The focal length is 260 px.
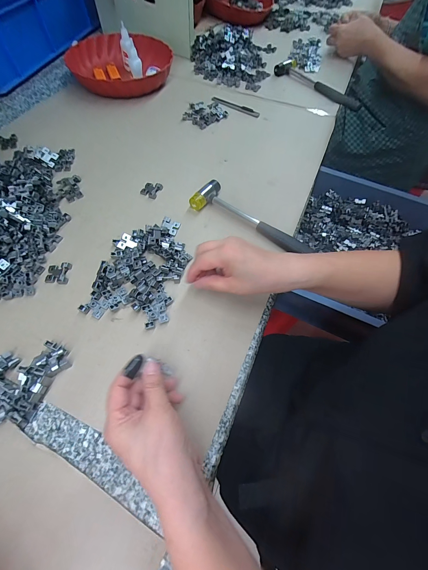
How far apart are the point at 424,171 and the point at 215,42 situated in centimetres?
74.7

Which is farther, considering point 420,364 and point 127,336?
point 127,336

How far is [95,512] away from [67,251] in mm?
326

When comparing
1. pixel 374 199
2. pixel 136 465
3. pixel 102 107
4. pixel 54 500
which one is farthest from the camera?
pixel 374 199

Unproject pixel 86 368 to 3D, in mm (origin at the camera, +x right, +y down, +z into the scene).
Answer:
(-155, 101, 314)

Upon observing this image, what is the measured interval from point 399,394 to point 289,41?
103.5 cm

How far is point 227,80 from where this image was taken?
0.668 meters

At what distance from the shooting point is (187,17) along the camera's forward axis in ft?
2.253

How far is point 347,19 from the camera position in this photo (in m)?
0.733

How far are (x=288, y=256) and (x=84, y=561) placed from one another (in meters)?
0.352

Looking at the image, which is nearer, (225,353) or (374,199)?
(225,353)

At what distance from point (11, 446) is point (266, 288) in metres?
0.318

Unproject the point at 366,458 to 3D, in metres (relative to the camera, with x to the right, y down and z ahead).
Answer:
(0.101, 0.114, 0.171)

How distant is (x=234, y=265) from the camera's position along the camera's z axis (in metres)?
0.290

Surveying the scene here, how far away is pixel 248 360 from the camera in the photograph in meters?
0.322

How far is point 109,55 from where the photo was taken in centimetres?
70.9

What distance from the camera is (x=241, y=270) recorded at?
0.290 m

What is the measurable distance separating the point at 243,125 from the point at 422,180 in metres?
0.663

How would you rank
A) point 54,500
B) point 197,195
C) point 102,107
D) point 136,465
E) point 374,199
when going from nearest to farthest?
1. point 136,465
2. point 54,500
3. point 197,195
4. point 102,107
5. point 374,199

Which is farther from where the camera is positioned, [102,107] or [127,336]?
[102,107]

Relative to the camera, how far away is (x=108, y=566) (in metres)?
0.225

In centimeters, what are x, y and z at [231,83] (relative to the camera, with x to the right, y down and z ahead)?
(4.4, -51.5, 66.4)

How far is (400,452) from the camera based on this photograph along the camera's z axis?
6.04 inches
